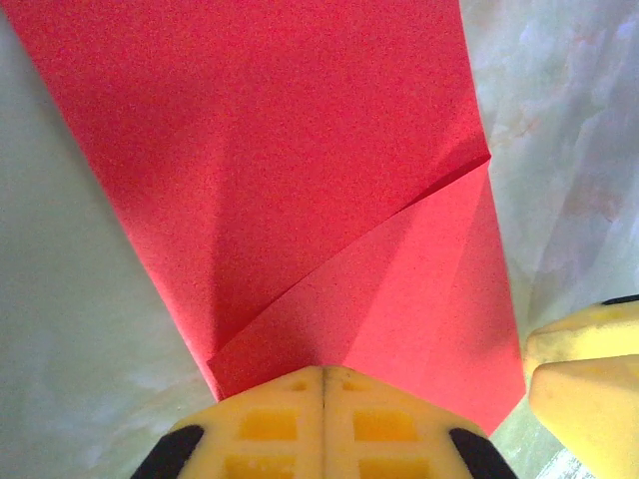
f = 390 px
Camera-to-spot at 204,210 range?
Approx. 7.4 centimeters.
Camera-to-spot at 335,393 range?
Approx. 7.6 centimeters.
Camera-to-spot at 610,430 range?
Approx. 9.5 centimeters.
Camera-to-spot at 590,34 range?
Approx. 14.2 centimeters.
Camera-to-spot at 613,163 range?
Approx. 16.8 centimeters.
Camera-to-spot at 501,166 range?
Approx. 12.4 centimeters.
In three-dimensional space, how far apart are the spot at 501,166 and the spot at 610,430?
Approx. 7.7 centimeters.
